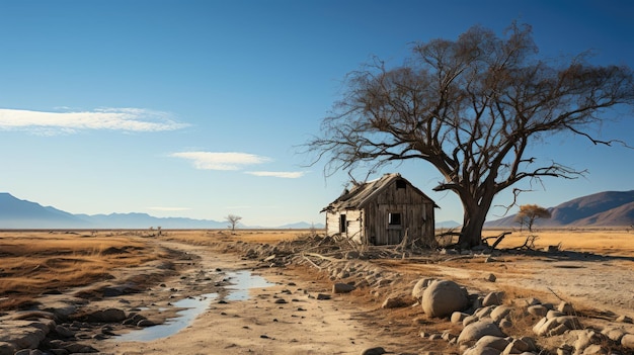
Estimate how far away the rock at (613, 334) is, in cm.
785.9
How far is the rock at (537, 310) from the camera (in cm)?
972.7
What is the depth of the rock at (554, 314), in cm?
928.1
